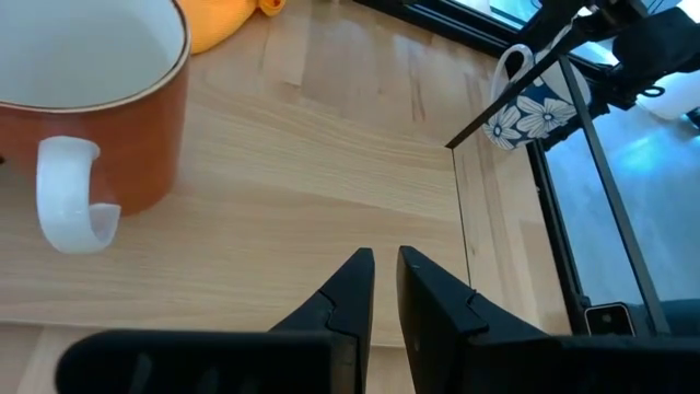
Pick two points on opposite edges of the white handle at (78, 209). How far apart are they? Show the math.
True size ≈ 4.6 cm
Endpoints: (78, 138), (78, 253)
Apparent size = 253 - 138 = 115 px
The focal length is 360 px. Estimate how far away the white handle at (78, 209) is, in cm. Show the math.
Distance = focal length × true size / apparent size = 360 × 4.6 / 115 = 14.4 cm
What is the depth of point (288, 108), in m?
0.315
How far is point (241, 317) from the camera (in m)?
0.227
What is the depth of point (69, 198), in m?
0.129
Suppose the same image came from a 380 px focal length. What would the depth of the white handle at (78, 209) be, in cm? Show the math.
Distance = focal length × true size / apparent size = 380 × 4.6 / 115 = 15.2 cm
